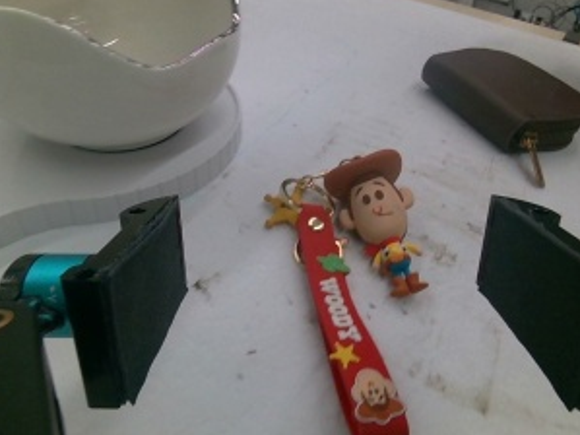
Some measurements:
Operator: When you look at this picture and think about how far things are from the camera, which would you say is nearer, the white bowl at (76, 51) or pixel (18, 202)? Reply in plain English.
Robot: From the camera's viewpoint, the closer of the white bowl at (76, 51) and pixel (18, 202) is the white bowl at (76, 51).
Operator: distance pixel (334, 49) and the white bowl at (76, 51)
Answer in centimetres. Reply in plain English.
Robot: The segment joining pixel (334, 49) and the white bowl at (76, 51) has a length of 27.0 centimetres.
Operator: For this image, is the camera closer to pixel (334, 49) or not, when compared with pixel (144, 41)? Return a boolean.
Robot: False
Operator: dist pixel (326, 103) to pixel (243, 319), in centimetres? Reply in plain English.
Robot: The actual distance between pixel (326, 103) and pixel (243, 319) is close to 18.7 centimetres.
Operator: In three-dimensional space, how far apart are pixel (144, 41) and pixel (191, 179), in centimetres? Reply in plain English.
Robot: The straight-line distance between pixel (144, 41) and pixel (191, 179) is 9.8 centimetres.
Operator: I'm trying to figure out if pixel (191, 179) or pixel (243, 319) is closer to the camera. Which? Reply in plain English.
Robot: Between pixel (191, 179) and pixel (243, 319), the lens is nearest to pixel (243, 319).
